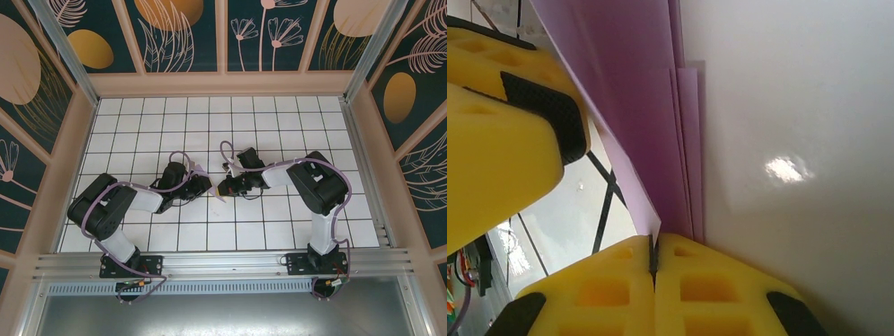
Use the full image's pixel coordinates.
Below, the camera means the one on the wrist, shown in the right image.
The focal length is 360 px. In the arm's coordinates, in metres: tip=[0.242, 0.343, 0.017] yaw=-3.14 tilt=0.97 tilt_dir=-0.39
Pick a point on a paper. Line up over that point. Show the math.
Paper: at (602, 57)
Where the gripper would land: (676, 247)
Gap right in the image ≈ -0.012 m
Gap up in the image ≈ 0.052 m
Image right, in the arm's axes = (cos(yaw), sin(yaw)) = (cos(-3.14), sin(-3.14)) = (-1.000, -0.002)
Image up, in the arm's axes = (-sin(yaw), cos(yaw)) = (0.002, -1.000)
Move = gap right * image right + gap up * image up = -0.012 * (-1.000, -0.002) + 0.052 * (0.002, -1.000) = (0.012, -0.052) m
New position = tip + move = (0.242, 0.343) + (0.012, -0.052) = (0.254, 0.291) m
Length of the move = sqrt(0.012^2 + (-0.052)^2) = 0.053 m
Already lined up (within 0.02 m)? 0.053 >= 0.02, so no
